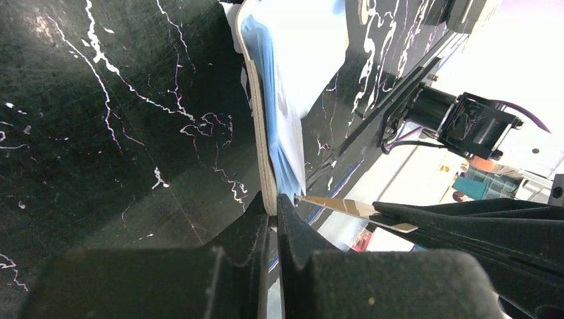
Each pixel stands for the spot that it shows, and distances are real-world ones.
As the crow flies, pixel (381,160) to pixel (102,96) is 52.4 cm.
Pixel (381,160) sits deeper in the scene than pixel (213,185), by 37.4 cm.
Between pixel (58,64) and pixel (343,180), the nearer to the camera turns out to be pixel (58,64).
